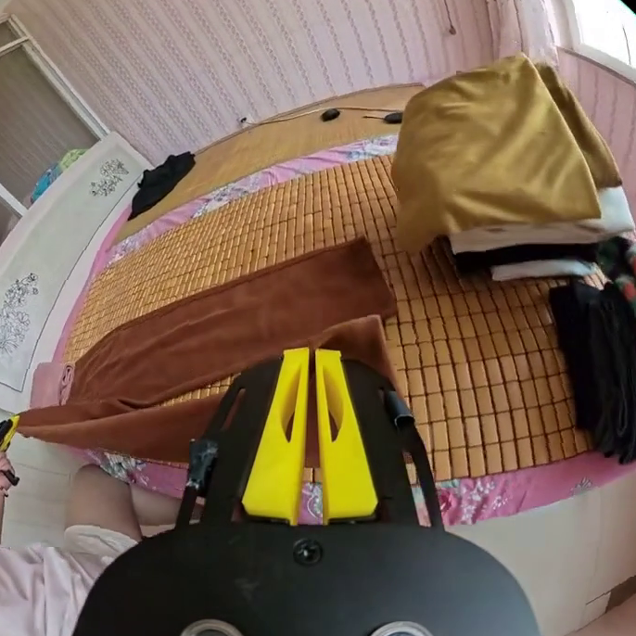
Which of the two, the spot at <178, 379> or the spot at <502, 182>, is further from the camera? The spot at <178, 379>
Which of the two, the spot at <508, 445> or the spot at <251, 568>, is further from the camera? The spot at <508, 445>
Which of the two, the spot at <156, 235> or the spot at <171, 370>, is further from the camera? The spot at <156, 235>
How far from the camera would you say the spot at <456, 359> is? Give it in millimeters. About 397 mm
Please compute the straight-line distance between the spot at <171, 370> and the spot at <456, 359>. Give it in millimeters. About 613 mm
how far is the spot at <156, 235> from the spot at <251, 568> in real life
Give it in millimeters. About 1353 mm
